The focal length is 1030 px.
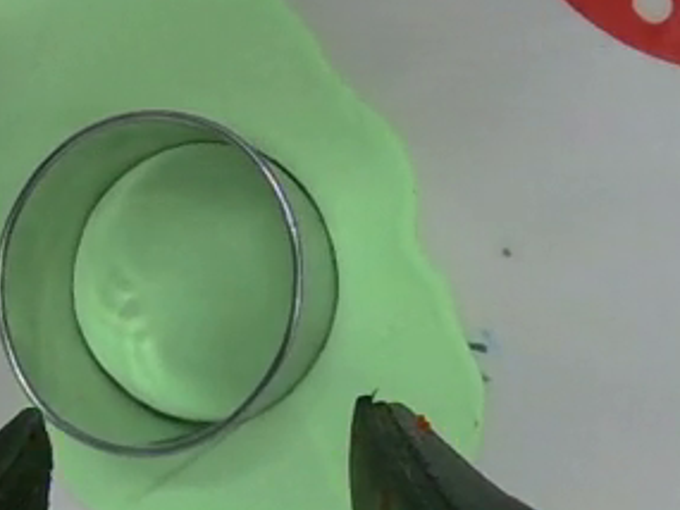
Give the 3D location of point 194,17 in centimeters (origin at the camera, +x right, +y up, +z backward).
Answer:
(-3.5, 5.6, -24.4)

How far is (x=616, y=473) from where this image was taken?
0.710 ft

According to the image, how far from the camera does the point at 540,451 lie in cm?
22.1

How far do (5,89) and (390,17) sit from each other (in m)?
0.10

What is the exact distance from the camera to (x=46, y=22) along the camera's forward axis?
0.26 m

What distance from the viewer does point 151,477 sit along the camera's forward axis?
0.794 feet

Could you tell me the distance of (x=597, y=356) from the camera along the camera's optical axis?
21.8 cm

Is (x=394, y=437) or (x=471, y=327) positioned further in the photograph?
(x=471, y=327)

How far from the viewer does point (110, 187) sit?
0.25 meters

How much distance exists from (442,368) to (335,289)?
2.9cm

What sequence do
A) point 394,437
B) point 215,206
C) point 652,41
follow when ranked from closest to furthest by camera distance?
point 394,437, point 652,41, point 215,206

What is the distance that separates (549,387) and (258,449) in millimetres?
66

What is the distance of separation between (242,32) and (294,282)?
62 mm

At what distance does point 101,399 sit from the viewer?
0.24 metres

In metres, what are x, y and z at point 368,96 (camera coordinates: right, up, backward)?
(0.006, 0.035, -0.233)

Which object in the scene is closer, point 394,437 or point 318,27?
point 394,437

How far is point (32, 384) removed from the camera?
22.0cm
